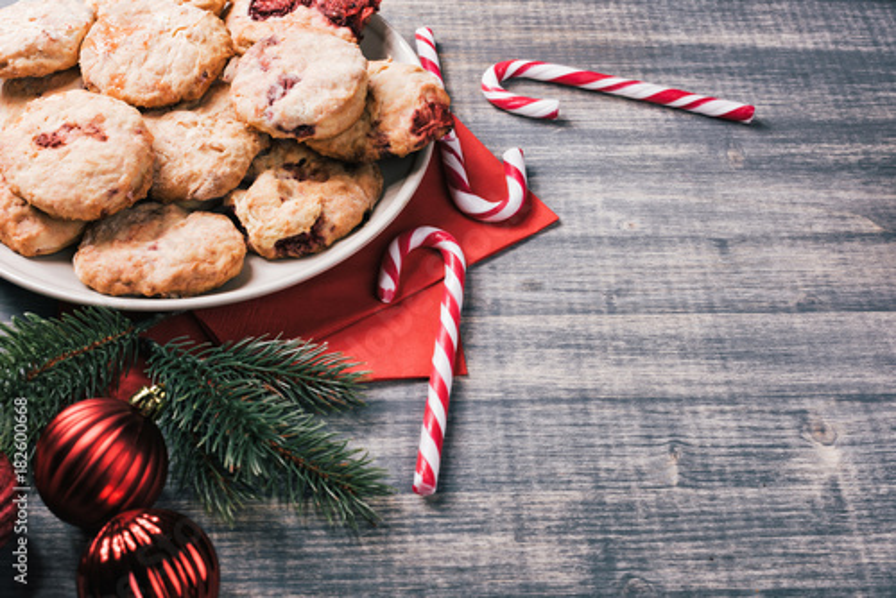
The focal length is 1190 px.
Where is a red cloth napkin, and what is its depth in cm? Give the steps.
Position in the image: (357, 278)
Opposite edges: (156, 339), (536, 199)
Size in pixels = √((536 - 156)² + (339 - 199)²) = 405 px
Actual size ≈ 18.7 cm
Depth = focal length · actual size / size in pixels = 1190 · 18.7 / 405 = 54.9 cm
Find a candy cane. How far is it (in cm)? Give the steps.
Position in the image: (597, 83)
Opposite edges: (482, 79), (755, 108)
Size in pixels = √((755 - 482)² + (108 - 79)²) = 275 px
Actual size ≈ 14.5 cm
Depth = focal length · actual size / size in pixels = 1190 · 14.5 / 275 = 62.7 cm
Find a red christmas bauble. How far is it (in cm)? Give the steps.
Position in the image: (99, 462)
Opposite edges: (38, 487), (162, 435)
Size in pixels = √((162 - 38)² + (487 - 435)²) = 134 px
Actual size ≈ 5.0 cm
Depth = focal length · actual size / size in pixels = 1190 · 5.0 / 134 = 44.4 cm
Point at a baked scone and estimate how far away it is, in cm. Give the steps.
Position in the image: (160, 253)
Opposite edges: (74, 258), (244, 247)
Size in pixels = √((244 - 74)² + (258 - 247)²) = 170 px
Actual size ≈ 7.3 cm
Depth = focal length · actual size / size in pixels = 1190 · 7.3 / 170 = 51.1 cm
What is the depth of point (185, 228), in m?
0.516
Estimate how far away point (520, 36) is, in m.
0.662
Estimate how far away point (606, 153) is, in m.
0.621
